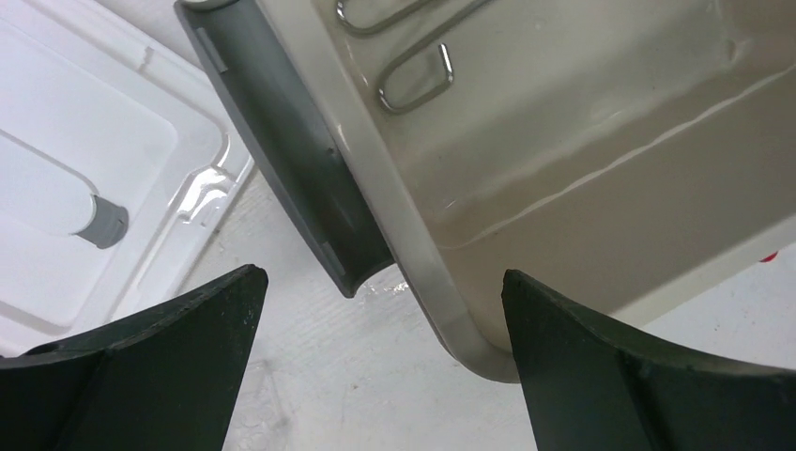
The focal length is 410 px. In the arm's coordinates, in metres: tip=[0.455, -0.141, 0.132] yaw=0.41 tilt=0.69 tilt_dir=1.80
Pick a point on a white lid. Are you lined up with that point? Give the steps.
White lid: at (117, 132)
Spot straight below the gripper: (362, 219)
Gap right in the image: about -0.140 m
Gap up in the image: about 0.054 m
Image right, in the arm's axes = (cos(yaw), sin(yaw)) = (cos(0.41), sin(0.41)) = (0.917, 0.399)
Image up, in the arm's axes = (-sin(yaw), cos(yaw)) = (-0.399, 0.917)
Move = gap right * image right + gap up * image up = -0.140 * (0.917, 0.399) + 0.054 * (-0.399, 0.917) = (-0.150, -0.006) m
Target = tip + move = (0.455, -0.141) + (-0.150, -0.006) = (0.305, -0.147) m
Distance to move = sqrt((-0.150)^2 + (-0.006)^2) = 0.150 m
Lined up (within 0.02 m)? 0.150 >= 0.02, so no
